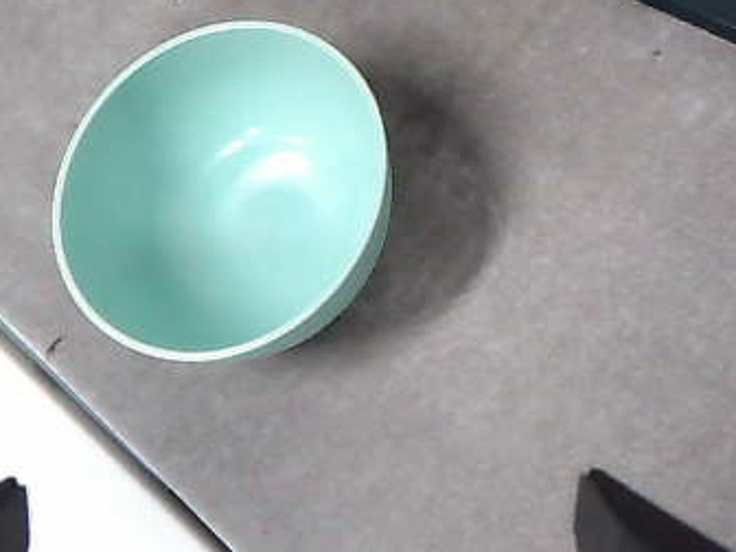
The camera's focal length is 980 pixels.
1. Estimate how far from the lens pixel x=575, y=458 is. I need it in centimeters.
about 31.8 cm
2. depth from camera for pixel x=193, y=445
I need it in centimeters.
about 35.8 cm
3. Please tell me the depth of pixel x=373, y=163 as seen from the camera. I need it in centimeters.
about 33.2 cm
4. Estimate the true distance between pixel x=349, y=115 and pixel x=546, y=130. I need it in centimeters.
about 7.1 cm
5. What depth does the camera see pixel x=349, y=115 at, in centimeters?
about 33.9 cm
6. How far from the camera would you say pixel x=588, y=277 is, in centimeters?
about 33.4 cm
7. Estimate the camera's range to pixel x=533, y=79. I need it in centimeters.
about 36.1 cm
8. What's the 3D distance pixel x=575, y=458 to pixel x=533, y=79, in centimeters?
about 13.6 cm
